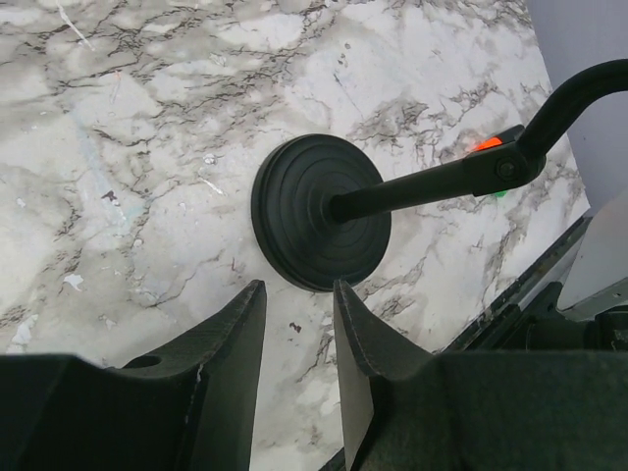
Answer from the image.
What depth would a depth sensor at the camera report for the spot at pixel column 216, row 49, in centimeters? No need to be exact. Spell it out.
Twenty-five centimetres.
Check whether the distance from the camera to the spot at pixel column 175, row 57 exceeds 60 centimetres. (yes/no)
No.
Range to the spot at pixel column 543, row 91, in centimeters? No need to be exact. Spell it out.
Fifty-two centimetres.
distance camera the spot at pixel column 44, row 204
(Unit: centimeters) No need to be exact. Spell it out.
Nineteen centimetres.
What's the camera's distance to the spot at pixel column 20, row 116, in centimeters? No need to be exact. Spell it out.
Nineteen centimetres.
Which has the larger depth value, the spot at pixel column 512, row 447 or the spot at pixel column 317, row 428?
The spot at pixel column 317, row 428.
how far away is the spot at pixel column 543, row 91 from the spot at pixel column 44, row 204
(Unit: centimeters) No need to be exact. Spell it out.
Fifty-nine centimetres.
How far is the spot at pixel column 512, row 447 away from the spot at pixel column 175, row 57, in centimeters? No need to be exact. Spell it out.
Twenty-six centimetres.
